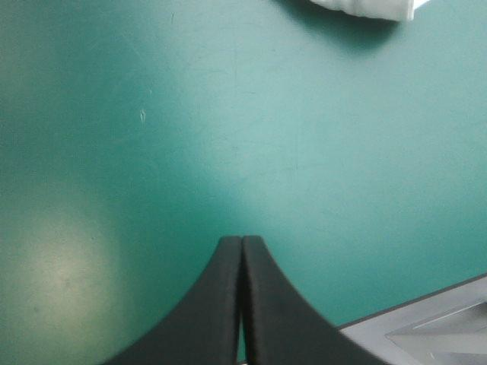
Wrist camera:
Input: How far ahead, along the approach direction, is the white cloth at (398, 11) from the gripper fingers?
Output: about 0.152 metres
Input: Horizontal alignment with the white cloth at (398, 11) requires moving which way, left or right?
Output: right
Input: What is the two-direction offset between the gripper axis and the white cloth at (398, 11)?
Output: 0.098 metres to the right / 0.077 metres up
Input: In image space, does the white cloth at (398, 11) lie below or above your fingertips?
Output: above
